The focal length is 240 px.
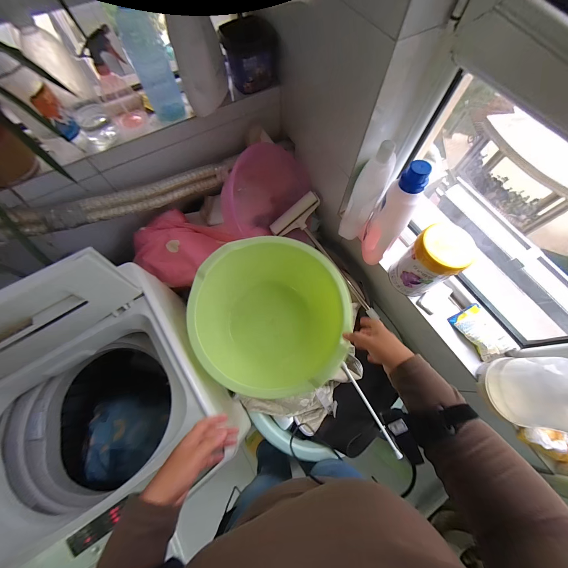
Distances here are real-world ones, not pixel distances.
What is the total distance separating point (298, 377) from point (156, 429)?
435mm

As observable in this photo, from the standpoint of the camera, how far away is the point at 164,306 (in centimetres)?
58.7

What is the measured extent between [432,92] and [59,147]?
887 millimetres

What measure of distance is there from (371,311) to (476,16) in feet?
2.261

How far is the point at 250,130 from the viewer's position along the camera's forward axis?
79.8cm

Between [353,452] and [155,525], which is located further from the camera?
[353,452]

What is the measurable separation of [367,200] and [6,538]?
3.329 feet

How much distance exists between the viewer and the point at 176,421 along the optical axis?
515 millimetres

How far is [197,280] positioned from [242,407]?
43.4cm

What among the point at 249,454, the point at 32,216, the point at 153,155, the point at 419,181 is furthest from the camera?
the point at 249,454

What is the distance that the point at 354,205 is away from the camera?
652 mm

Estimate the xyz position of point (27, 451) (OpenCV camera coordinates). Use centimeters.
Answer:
(-57.7, 37.7, 55.0)

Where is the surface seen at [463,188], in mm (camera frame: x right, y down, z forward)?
(788, -418, 1074)

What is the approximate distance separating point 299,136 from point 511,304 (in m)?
0.979

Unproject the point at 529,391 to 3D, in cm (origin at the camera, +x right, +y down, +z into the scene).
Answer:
(53.8, 23.5, 53.5)

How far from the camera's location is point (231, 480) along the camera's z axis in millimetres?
1090

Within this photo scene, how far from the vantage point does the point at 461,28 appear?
0.409 meters

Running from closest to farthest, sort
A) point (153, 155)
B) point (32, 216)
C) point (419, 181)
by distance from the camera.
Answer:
point (419, 181) → point (32, 216) → point (153, 155)

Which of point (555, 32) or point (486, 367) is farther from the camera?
point (486, 367)

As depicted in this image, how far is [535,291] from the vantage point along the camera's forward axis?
94.2cm

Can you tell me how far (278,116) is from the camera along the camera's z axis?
81.8 centimetres

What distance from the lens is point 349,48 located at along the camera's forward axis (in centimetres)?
48.4

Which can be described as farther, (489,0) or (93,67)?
(93,67)
